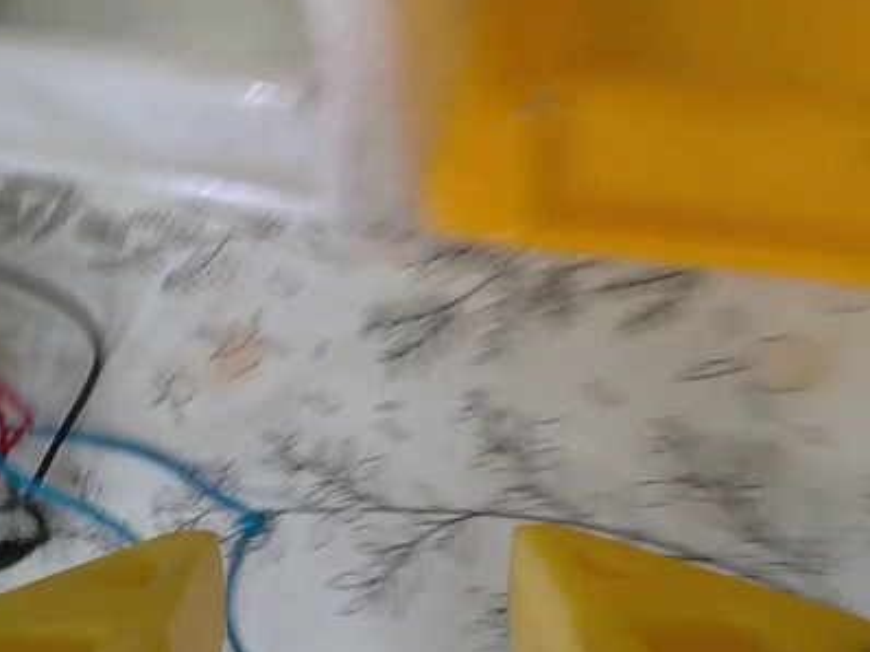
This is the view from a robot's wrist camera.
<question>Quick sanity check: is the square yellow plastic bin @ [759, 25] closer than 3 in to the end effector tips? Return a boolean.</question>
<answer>False</answer>
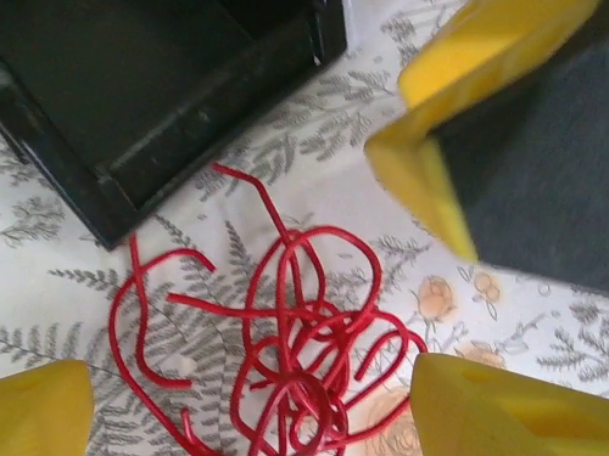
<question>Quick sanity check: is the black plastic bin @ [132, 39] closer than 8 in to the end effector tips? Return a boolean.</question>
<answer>True</answer>
